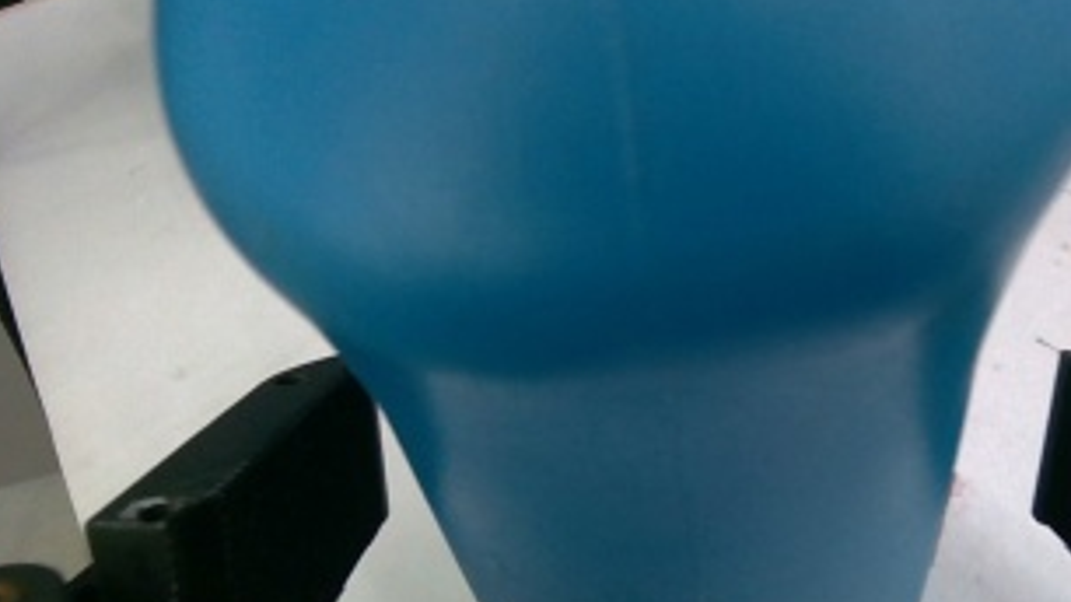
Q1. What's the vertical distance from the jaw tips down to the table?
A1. ~85 mm.

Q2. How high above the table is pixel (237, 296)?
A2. ~0 mm.

